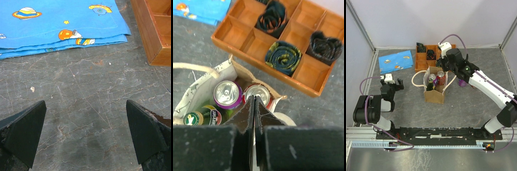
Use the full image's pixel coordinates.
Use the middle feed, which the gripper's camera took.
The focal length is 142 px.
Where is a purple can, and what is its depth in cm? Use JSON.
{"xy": [227, 94], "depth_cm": 29.9}
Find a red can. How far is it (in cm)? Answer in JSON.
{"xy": [263, 92], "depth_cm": 29.8}
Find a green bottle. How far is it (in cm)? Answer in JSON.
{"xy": [201, 116], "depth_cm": 22.8}
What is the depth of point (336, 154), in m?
0.030
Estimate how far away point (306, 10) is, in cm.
46.6
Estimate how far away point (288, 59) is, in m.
0.406
